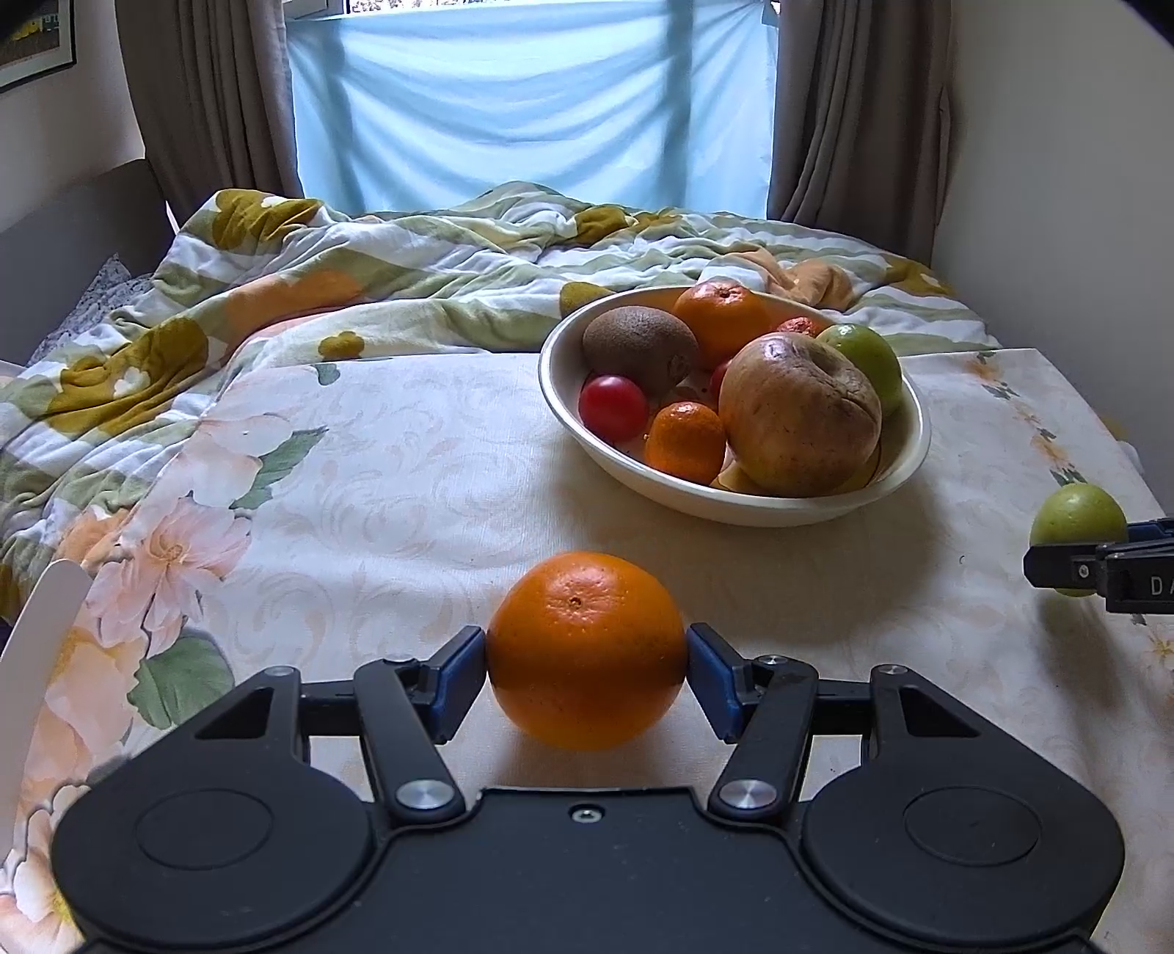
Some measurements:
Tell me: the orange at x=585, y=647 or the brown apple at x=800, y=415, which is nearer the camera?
orange
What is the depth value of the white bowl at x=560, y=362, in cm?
26.1
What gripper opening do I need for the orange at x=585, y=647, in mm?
50
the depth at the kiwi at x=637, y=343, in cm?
25.5
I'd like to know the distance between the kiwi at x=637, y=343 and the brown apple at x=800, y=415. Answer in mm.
98
